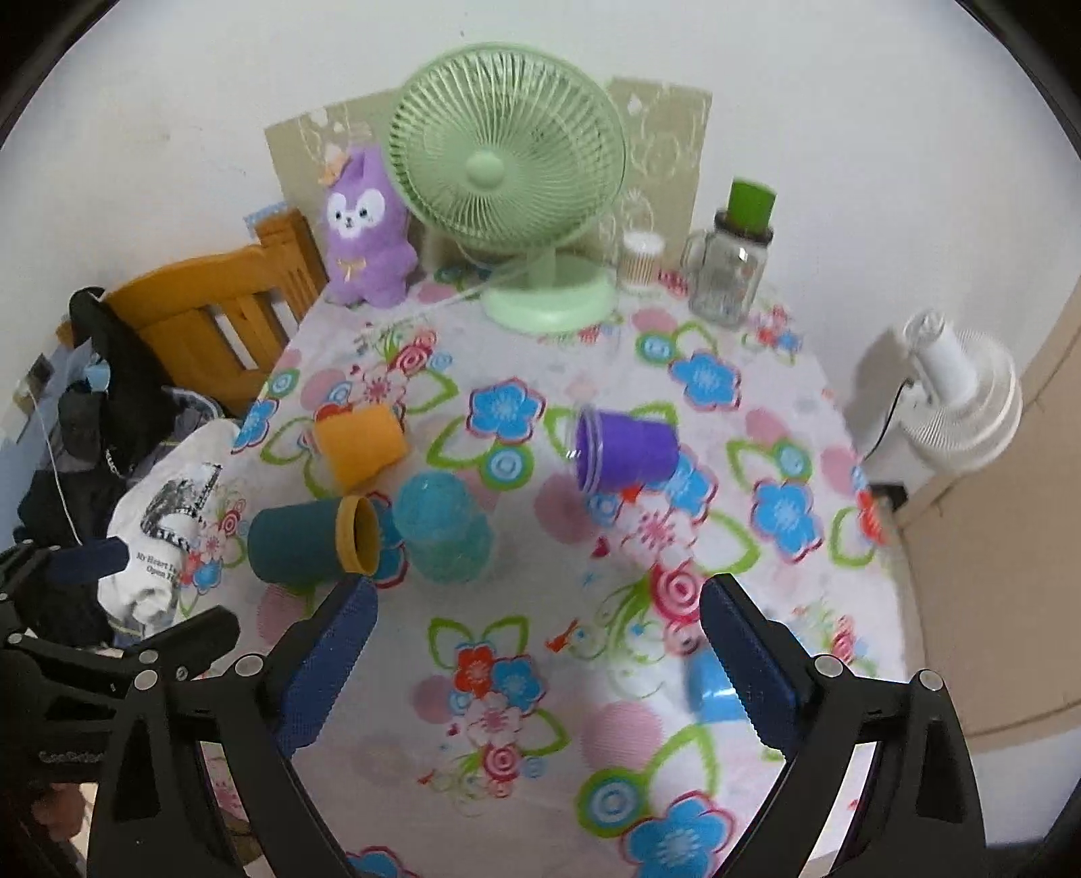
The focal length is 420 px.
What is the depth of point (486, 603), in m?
0.305
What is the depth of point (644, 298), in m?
0.512
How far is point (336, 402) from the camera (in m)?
0.426
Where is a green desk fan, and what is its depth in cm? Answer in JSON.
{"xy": [505, 144], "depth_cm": 25.3}
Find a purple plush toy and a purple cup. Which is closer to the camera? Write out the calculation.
Purple plush toy: at (369, 254), depth ≈ 45.6 cm
Purple cup: at (621, 452), depth ≈ 30.5 cm
Depths: 30.5 < 45.6
Answer: purple cup
